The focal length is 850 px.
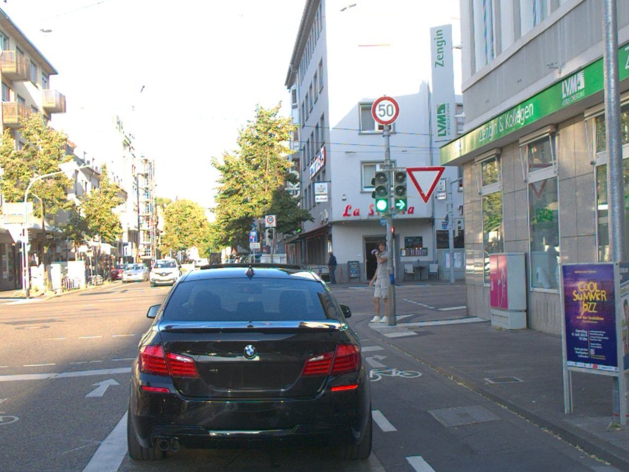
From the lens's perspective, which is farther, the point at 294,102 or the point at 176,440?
the point at 294,102

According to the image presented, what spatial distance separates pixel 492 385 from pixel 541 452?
2.80 meters

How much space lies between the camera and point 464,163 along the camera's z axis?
19.4 m

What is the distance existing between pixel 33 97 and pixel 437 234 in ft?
106

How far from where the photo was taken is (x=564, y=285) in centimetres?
745

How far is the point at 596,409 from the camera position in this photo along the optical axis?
7.57 meters

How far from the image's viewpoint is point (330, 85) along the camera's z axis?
47.2m

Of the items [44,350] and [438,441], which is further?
[44,350]

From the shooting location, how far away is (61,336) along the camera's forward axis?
17010 millimetres

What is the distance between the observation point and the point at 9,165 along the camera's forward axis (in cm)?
4394

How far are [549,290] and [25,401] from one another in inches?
351

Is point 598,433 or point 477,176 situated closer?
point 598,433

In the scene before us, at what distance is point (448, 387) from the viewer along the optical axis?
9726 mm

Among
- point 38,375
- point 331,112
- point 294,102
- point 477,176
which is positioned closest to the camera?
point 38,375

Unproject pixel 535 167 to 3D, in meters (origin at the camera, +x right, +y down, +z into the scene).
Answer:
(4.64, -1.38, 18.12)

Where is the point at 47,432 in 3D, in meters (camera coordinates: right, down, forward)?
(-2.43, 1.70, 7.55)

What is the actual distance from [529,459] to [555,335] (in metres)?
7.86

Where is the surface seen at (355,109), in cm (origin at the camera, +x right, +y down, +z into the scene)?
(224, -664, 4729)

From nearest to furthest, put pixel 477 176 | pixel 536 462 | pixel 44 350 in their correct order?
pixel 536 462 → pixel 44 350 → pixel 477 176

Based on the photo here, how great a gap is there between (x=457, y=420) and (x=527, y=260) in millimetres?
7885

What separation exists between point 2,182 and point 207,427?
136 feet

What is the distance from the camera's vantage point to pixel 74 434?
7420mm

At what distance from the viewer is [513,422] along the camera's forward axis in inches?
298
